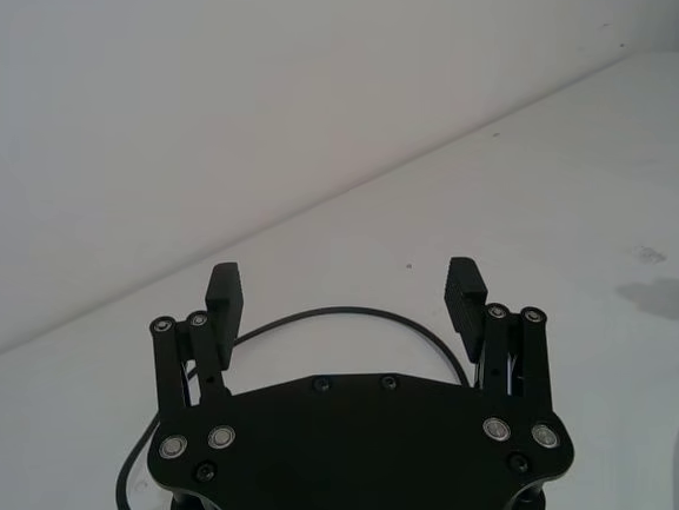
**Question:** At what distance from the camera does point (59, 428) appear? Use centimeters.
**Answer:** ~34.9cm

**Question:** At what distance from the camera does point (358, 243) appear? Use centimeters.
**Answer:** ~46.2cm

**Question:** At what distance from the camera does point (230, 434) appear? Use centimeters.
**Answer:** ~10.1cm

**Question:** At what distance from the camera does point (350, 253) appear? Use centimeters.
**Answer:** ~44.9cm

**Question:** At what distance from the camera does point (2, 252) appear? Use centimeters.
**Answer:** ~37.2cm

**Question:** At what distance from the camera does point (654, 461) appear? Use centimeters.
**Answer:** ~24.4cm

